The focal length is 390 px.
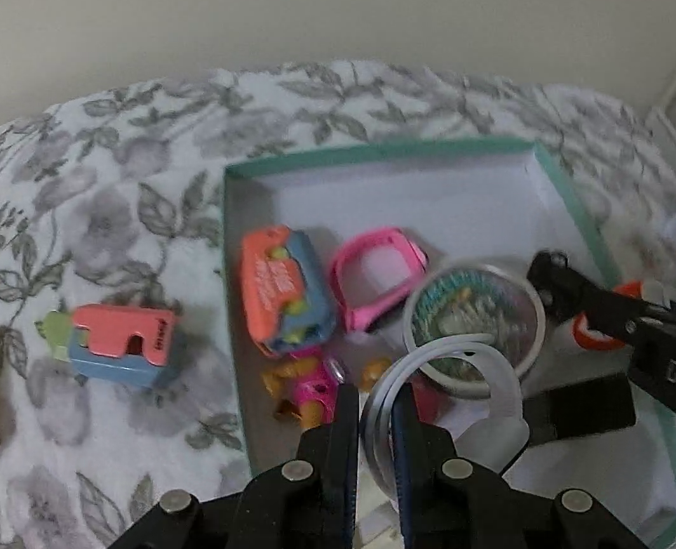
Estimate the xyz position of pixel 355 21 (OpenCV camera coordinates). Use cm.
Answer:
(1.2, -25.1, 32.9)

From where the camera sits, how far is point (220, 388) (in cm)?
19.5

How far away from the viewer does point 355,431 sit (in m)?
0.091

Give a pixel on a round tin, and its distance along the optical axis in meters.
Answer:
(475,319), 0.179 meters

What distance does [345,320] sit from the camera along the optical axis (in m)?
0.197

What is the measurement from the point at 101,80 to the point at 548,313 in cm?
47.5

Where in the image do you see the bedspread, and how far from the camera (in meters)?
[86, 214], 0.250 meters

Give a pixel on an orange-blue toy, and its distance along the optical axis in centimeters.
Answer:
(286, 296), 18.6 centimeters

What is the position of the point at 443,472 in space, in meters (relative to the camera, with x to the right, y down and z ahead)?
(0.021, 0.041, 0.071)

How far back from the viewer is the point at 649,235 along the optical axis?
0.262 meters

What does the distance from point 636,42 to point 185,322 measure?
562 millimetres

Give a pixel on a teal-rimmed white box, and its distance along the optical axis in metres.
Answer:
(371, 153), 0.250 metres

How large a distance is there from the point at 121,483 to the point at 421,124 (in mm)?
332

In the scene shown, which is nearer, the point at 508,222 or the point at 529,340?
the point at 529,340

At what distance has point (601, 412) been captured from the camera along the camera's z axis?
0.489 ft

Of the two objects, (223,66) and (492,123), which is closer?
(492,123)

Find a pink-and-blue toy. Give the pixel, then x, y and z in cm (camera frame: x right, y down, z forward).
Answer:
(122, 345), at (-11.6, 3.6, 18.4)

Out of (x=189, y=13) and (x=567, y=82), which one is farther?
(x=567, y=82)

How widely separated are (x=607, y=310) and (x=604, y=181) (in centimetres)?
22.2

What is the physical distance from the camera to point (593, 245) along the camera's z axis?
0.730ft

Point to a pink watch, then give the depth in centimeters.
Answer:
(377, 280), 22.7 centimeters

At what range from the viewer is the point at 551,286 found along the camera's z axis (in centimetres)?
20.1

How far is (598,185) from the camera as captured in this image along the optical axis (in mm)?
286
